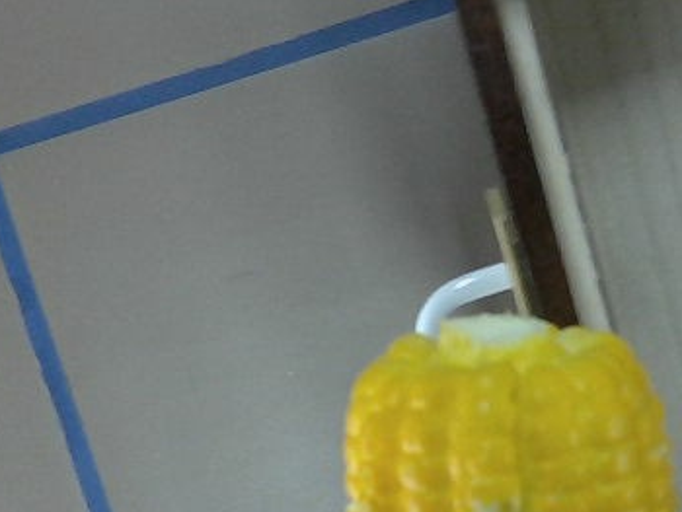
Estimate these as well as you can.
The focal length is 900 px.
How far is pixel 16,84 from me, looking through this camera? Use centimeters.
42.2 centimeters
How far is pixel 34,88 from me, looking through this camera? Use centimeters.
42.1 centimeters
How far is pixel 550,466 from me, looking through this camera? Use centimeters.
11.6 centimeters
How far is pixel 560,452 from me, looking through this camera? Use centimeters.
11.6 centimeters
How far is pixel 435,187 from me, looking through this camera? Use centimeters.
40.2 centimeters
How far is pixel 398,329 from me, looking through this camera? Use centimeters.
40.6 centimeters
